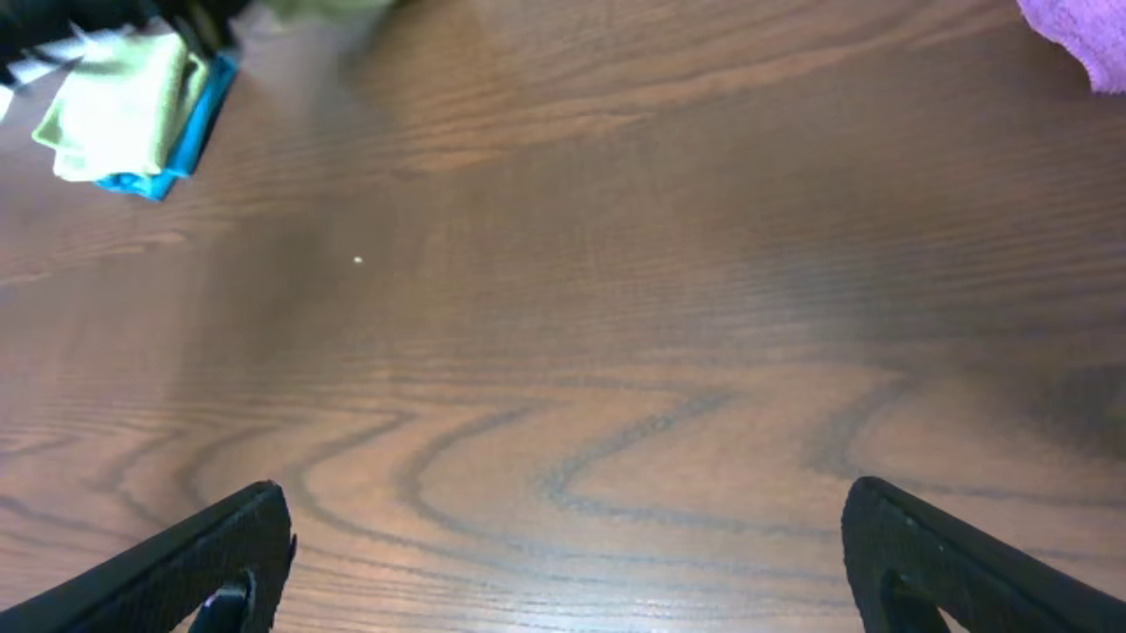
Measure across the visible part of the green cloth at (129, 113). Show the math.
Physical size ≈ 11.9 cm
Opposite edges: (69, 77), (175, 140)
Size in the image = √((175 - 69)² + (140 - 77)²) = 123 px
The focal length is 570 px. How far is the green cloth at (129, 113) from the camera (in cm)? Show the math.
Depth = focal length × physical size / size in the image = 570 × 11.9 / 123 = 55.1 cm
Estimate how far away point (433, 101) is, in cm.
45.1
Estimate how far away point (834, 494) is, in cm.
25.8
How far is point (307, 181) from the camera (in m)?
0.485
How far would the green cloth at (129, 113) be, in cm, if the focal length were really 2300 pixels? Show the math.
Depth = focal length × physical size / size in the image = 2300 × 11.9 / 123 = 222.5 cm
